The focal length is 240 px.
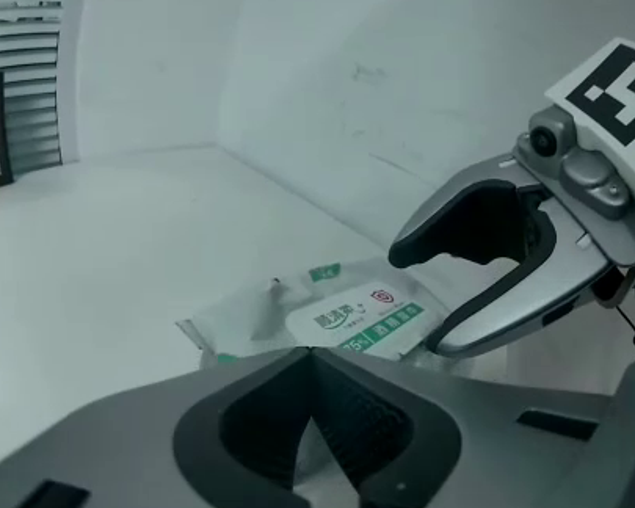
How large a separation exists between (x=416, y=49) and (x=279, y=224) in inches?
11.33

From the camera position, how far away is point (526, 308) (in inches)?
3.43

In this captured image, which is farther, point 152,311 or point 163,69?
point 163,69

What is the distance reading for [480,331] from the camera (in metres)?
0.095

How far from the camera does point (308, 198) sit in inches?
15.43

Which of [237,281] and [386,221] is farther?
[386,221]

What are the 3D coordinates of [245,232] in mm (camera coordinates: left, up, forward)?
(84, 24, 266)

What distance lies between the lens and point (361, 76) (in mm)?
271

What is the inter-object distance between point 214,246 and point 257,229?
2.44 inches

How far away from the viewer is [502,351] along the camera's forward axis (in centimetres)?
22.3

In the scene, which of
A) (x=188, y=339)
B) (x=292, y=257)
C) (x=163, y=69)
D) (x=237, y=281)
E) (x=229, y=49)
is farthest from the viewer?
(x=229, y=49)

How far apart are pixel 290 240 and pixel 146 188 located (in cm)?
21.7

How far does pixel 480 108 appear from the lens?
0.688 ft

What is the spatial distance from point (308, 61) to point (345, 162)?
178mm

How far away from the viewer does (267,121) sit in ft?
1.279

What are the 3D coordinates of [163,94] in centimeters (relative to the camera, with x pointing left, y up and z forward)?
(29.0, 29.2, 33.8)

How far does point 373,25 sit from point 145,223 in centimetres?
38.4

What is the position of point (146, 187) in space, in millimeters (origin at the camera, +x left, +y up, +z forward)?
(241, 89, 282)

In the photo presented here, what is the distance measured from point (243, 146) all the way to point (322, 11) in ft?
0.953

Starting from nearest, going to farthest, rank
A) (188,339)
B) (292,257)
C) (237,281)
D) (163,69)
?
(188,339)
(237,281)
(292,257)
(163,69)

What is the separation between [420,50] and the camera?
0.712 ft

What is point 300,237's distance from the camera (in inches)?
11.45

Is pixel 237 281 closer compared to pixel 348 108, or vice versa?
pixel 237 281
